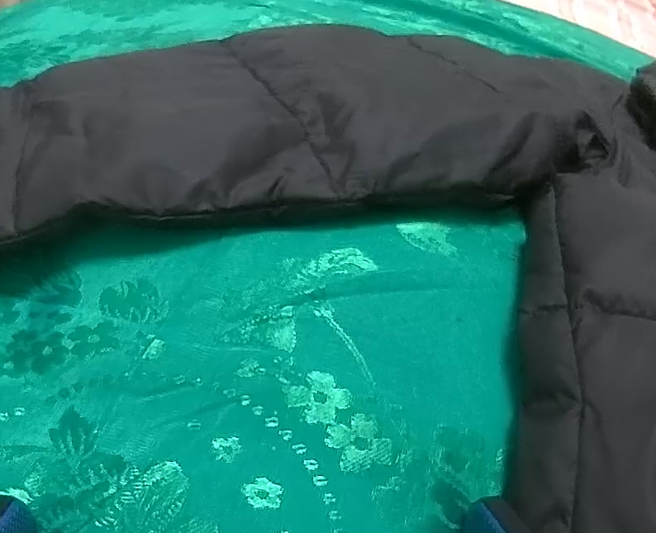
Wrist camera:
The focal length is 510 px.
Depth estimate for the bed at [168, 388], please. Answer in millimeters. 123 mm
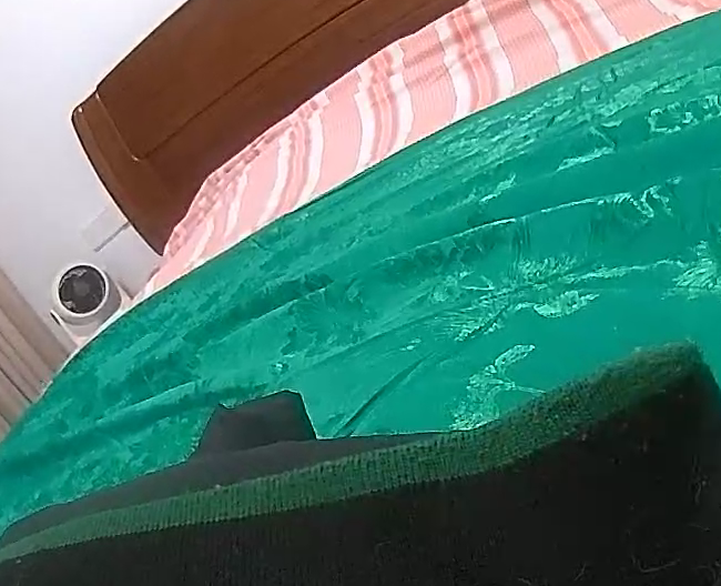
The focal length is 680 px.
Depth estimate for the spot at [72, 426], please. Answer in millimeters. 715 mm
